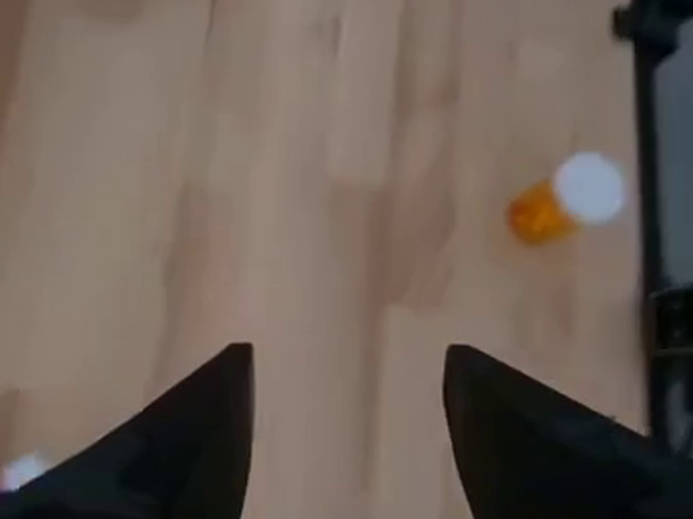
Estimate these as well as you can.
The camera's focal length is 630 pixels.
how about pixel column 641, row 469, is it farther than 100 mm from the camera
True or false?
false
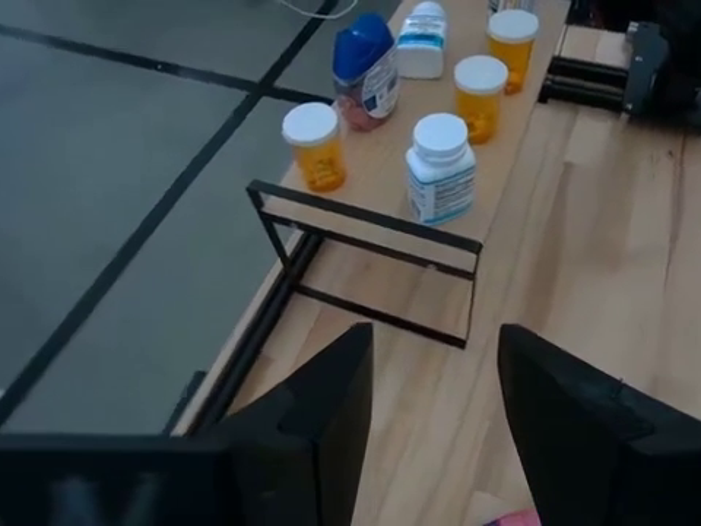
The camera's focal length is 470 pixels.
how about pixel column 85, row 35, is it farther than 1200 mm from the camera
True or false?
true
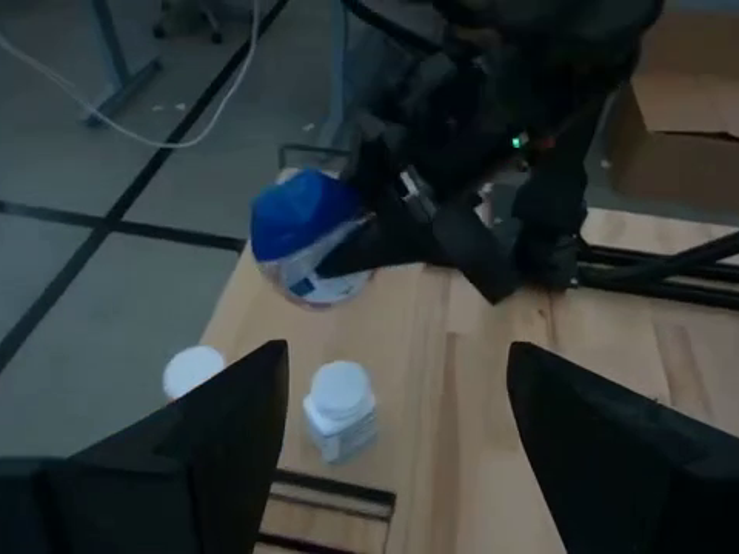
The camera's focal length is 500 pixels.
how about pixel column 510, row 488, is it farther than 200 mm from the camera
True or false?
true
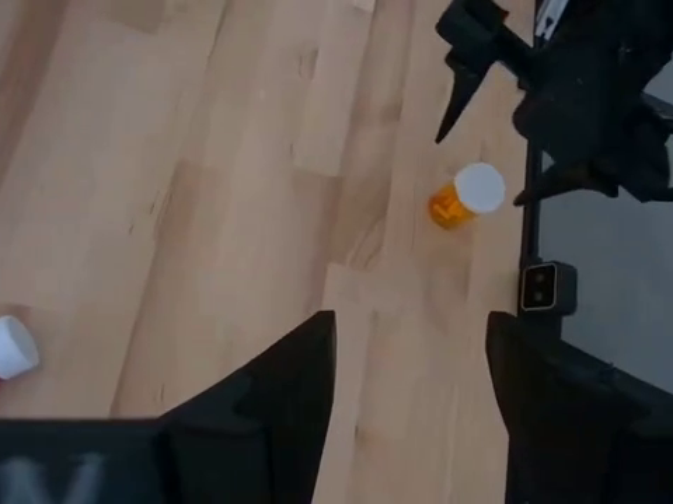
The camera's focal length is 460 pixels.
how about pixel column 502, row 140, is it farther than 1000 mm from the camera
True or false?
false
